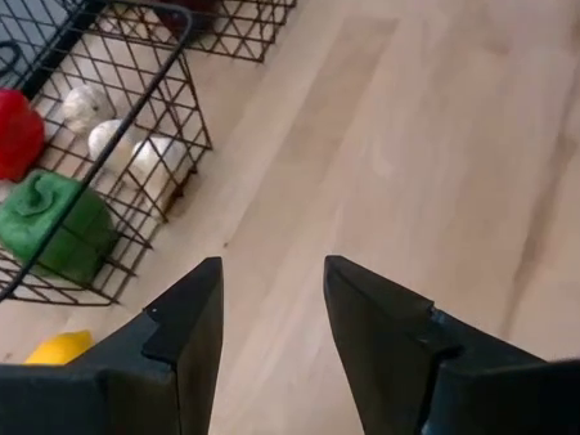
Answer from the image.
**Name the horizontal direction in the image that the yellow lemon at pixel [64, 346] should be moved to align with the gripper. Answer in JSON.**
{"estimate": "right"}

**Is the gripper's fingertip position short of the yellow lemon after moving 0.07 metres forward? Answer in JSON.**
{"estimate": true}

**what vertical direction in the picture gets the gripper away from the yellow lemon, down or up? Answer in JSON.**
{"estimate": "up"}

